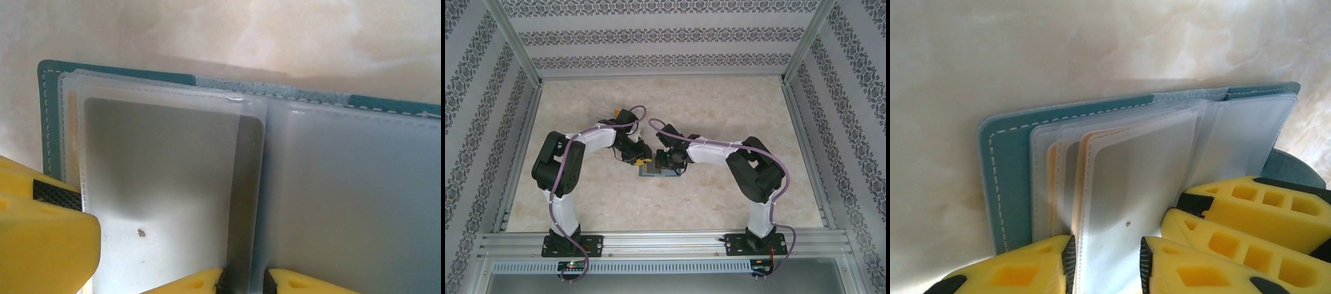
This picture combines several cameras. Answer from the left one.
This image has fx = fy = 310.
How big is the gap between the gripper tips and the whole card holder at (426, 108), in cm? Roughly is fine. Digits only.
7

